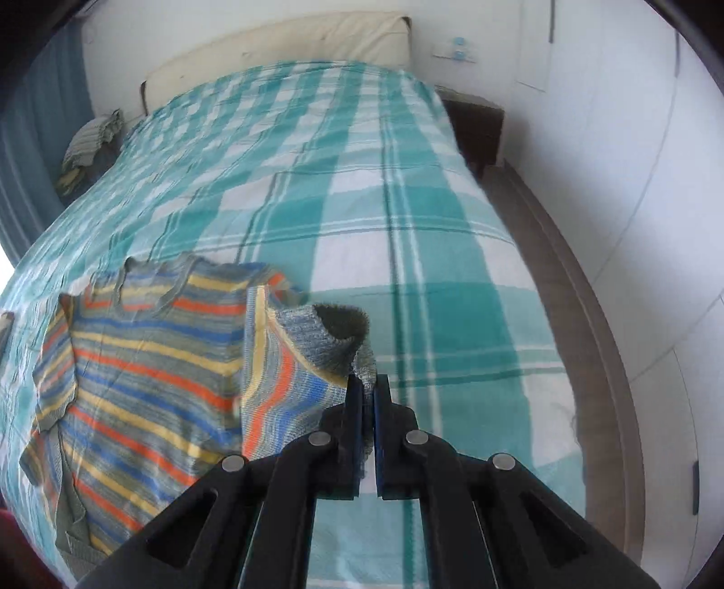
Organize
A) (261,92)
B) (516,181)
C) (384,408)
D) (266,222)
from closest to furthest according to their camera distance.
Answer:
(384,408) < (266,222) < (261,92) < (516,181)

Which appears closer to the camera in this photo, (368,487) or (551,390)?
(368,487)

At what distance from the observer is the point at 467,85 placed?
114.2 centimetres

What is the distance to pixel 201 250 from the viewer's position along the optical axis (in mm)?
306

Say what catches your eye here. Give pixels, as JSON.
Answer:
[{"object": "wall", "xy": [611, 181]}]

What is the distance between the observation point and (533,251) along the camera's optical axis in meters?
0.971

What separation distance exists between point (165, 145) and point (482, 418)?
143.3 centimetres

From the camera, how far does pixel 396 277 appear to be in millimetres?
253

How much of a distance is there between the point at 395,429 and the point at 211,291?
252mm

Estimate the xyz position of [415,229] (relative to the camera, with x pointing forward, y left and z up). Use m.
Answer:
(0.291, -0.054, 0.089)

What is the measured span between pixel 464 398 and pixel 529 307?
0.381 ft

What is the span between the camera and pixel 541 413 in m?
0.172

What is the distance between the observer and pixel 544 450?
0.517 ft

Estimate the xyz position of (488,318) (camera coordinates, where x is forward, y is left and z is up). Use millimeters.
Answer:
(222, -104, -6)

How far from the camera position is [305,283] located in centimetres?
26.0

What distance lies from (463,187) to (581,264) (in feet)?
2.815

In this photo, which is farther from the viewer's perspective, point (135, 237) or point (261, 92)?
point (261, 92)

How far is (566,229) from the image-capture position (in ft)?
3.044
